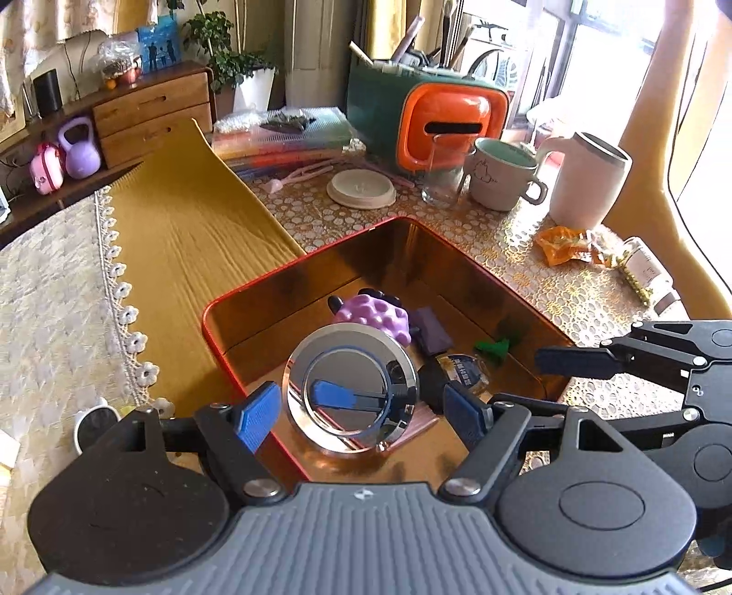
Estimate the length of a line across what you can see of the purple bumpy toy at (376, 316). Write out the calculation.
Physical size ≈ 4.5 cm
Endpoints: (342, 305), (409, 328)
Size in the image = sqrt((409 - 342)^2 + (328 - 305)^2) = 71 px
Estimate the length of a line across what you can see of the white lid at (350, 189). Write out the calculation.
Physical size ≈ 8.3 cm
Endpoints: (326, 189), (395, 189)
Size in the image = 395 - 326 = 69 px
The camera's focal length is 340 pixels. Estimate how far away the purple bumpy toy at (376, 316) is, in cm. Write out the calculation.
Depth = focal length * physical size / size in the image = 340 * 4.5 / 71 = 21.5 cm
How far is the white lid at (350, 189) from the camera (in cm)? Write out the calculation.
Depth = focal length * physical size / size in the image = 340 * 8.3 / 69 = 40.9 cm
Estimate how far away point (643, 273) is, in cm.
31.6
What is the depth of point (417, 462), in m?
0.202
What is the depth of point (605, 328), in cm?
29.7
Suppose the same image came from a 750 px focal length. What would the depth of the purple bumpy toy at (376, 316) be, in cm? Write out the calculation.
Depth = focal length * physical size / size in the image = 750 * 4.5 / 71 = 47.5 cm
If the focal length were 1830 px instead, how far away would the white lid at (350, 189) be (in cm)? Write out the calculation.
Depth = focal length * physical size / size in the image = 1830 * 8.3 / 69 = 220.1 cm
